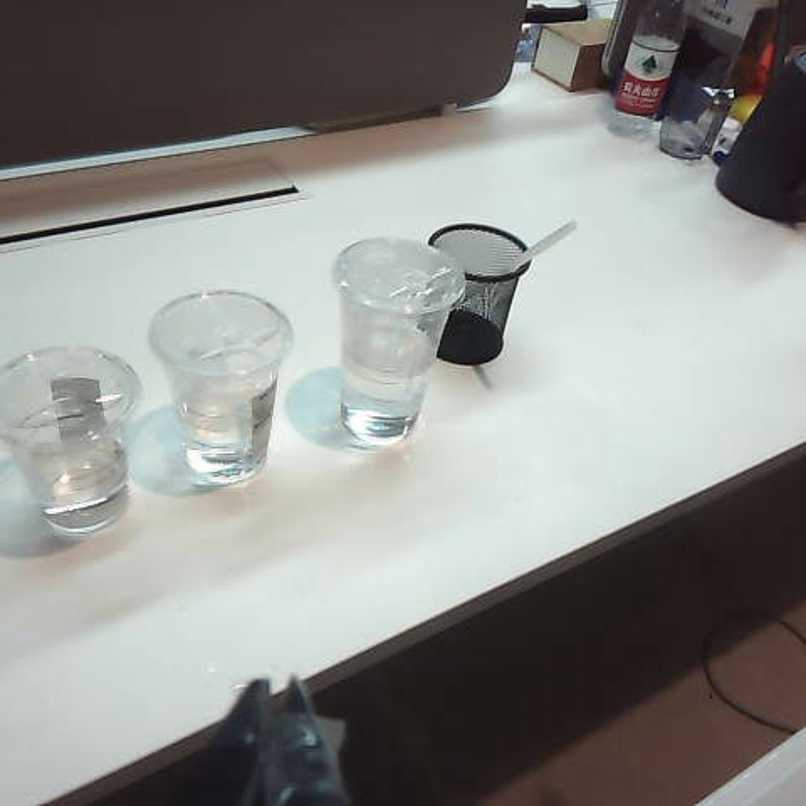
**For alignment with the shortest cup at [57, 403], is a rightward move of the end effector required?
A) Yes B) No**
B

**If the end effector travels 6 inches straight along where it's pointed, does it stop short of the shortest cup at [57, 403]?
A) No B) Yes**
B

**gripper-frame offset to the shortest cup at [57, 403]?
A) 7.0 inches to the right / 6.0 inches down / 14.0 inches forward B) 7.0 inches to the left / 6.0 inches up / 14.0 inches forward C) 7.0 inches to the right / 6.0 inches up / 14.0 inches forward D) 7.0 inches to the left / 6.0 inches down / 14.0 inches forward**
D

